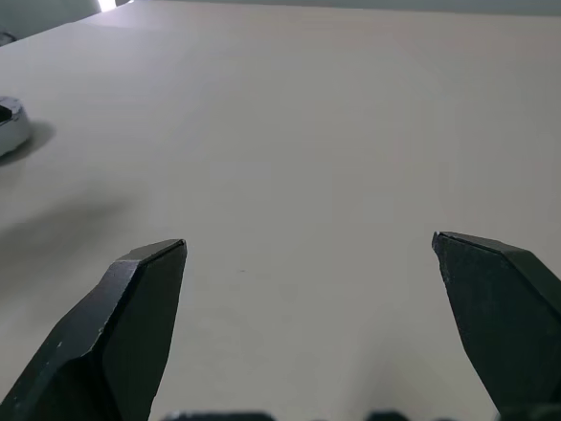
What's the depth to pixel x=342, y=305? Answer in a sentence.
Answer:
Measured from the camera, pixel x=342, y=305 is 187 millimetres away.
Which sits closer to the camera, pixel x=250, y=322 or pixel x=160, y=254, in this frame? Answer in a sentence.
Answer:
In the comparison between pixel x=250, y=322 and pixel x=160, y=254, the closer to the camera is pixel x=160, y=254.
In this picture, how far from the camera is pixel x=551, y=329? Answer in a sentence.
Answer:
The camera depth at pixel x=551, y=329 is 64 millimetres.
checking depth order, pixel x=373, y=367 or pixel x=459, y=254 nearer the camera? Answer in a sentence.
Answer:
Of pixel x=373, y=367 and pixel x=459, y=254, the lower depth value goes to pixel x=459, y=254.
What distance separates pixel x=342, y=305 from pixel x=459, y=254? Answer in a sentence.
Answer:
The straight-line distance between pixel x=342, y=305 and pixel x=459, y=254 is 102 millimetres.
